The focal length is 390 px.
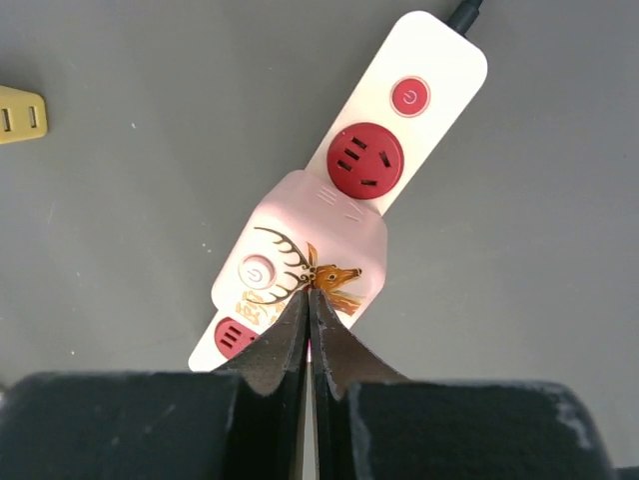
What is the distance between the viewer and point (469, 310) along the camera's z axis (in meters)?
0.239

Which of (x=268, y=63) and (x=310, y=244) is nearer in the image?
(x=310, y=244)

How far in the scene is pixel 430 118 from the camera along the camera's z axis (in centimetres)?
17.2

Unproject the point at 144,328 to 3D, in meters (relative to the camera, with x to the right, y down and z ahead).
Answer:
(-0.133, 0.064, 0.295)

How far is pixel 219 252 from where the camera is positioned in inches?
10.08

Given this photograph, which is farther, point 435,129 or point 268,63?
point 268,63

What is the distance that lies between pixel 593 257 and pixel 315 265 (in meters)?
0.167

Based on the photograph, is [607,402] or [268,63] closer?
[268,63]

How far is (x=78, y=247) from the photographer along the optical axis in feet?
0.908

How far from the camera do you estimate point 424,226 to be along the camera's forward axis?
22.4 cm

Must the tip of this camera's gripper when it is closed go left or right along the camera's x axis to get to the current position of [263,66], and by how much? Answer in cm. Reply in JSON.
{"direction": "left", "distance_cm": 2.6}

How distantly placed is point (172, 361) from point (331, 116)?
0.724 ft

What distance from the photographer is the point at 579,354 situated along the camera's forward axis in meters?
0.236

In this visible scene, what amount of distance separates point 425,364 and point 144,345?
0.211 m

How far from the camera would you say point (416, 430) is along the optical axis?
3.1 centimetres

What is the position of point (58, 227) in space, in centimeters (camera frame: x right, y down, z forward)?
(-18.4, -1.1, 27.4)

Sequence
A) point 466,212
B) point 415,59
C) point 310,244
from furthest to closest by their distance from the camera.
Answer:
point 466,212
point 415,59
point 310,244

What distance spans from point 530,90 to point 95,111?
0.243m

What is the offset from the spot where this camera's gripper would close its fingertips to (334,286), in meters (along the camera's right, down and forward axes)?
(0.010, -0.004, -0.003)

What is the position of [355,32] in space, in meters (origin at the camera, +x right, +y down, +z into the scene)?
(0.018, -0.104, 0.192)

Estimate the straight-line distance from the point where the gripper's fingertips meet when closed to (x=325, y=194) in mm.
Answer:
42

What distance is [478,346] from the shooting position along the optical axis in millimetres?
247

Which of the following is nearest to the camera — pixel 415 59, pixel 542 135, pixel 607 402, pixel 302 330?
pixel 302 330

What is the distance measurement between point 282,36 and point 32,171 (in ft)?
0.632

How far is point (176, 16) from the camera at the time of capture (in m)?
0.205

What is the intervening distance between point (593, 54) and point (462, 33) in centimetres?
6.1

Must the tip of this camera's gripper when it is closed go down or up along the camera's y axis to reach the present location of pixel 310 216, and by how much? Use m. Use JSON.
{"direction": "up", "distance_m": 0.030}
